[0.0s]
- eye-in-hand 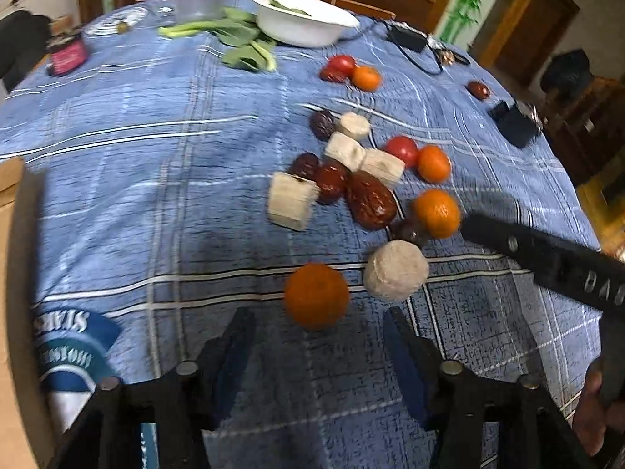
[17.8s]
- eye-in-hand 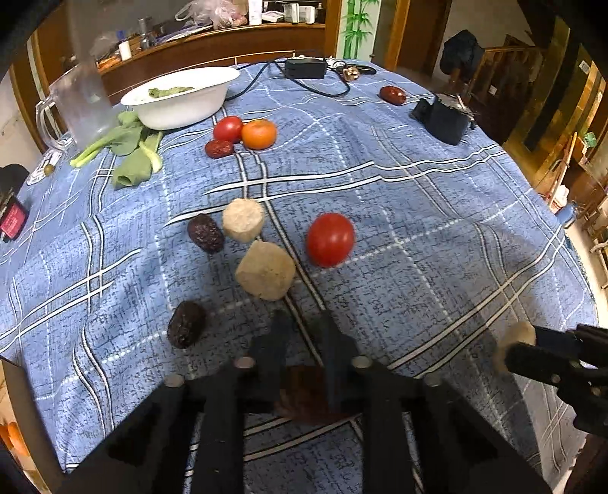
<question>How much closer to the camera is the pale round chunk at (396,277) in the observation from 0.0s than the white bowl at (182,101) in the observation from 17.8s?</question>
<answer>3.3 cm</answer>
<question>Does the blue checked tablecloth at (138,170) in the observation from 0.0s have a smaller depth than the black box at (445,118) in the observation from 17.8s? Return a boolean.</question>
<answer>True</answer>
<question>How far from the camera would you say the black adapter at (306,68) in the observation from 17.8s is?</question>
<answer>30.7 cm</answer>
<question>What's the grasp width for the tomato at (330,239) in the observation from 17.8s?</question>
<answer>2.9 cm</answer>
